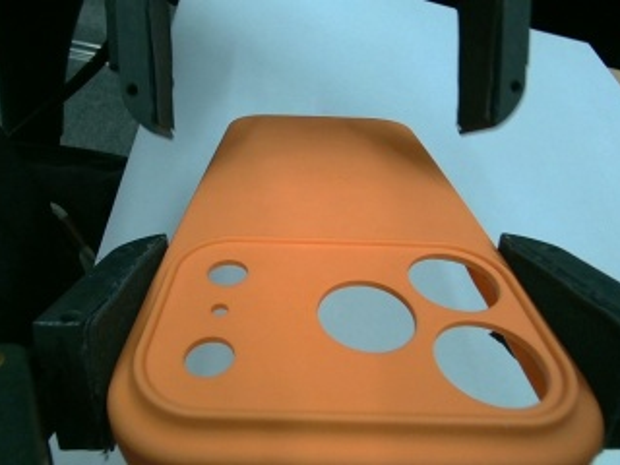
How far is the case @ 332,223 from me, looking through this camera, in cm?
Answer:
Approximately 9.2 cm
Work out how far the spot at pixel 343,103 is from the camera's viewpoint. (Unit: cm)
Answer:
Approximately 33.9 cm
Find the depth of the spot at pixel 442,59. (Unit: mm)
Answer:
Approximately 430 mm
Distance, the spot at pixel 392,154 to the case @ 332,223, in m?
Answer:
Approximately 0.056 m
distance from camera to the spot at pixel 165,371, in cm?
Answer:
Approximately 6.0 cm
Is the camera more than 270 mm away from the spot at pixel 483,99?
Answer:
No
